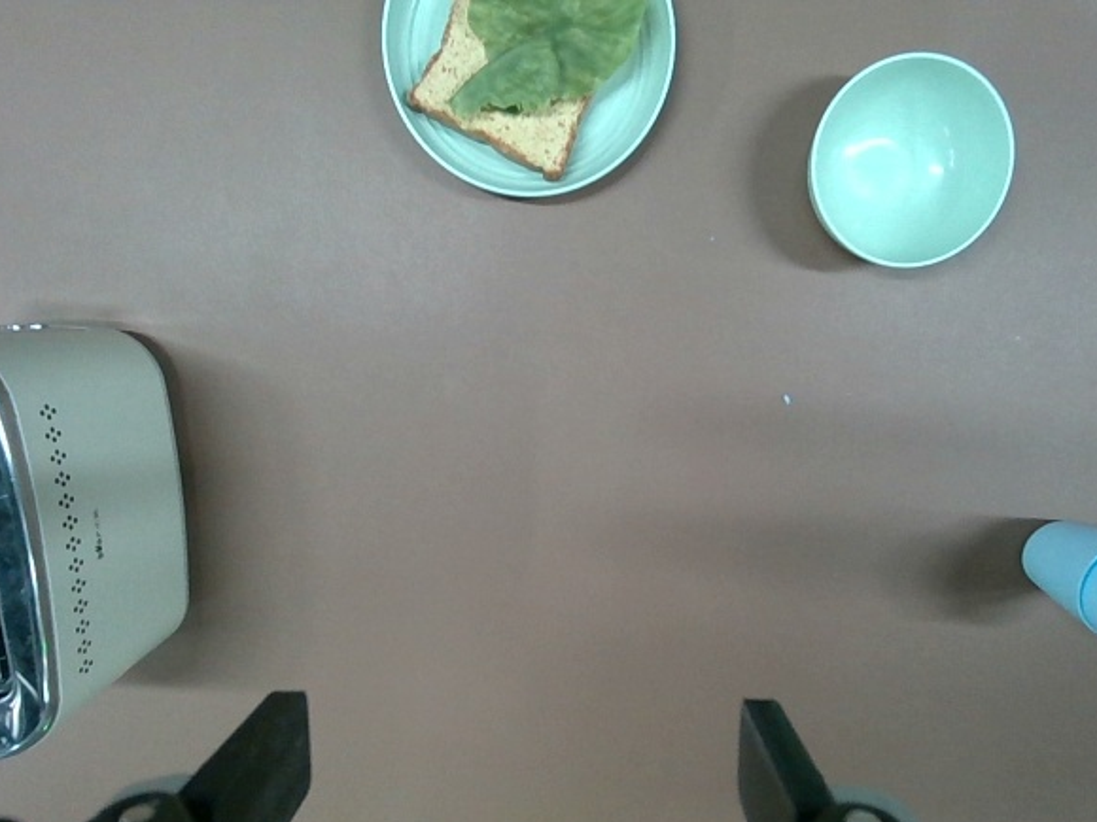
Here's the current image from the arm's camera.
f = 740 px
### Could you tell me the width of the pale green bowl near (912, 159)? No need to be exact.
My estimate is 13 cm.

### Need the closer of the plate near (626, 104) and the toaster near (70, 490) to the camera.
It looks like the toaster is nearer.

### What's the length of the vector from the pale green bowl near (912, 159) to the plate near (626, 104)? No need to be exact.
Looks like 21 cm.

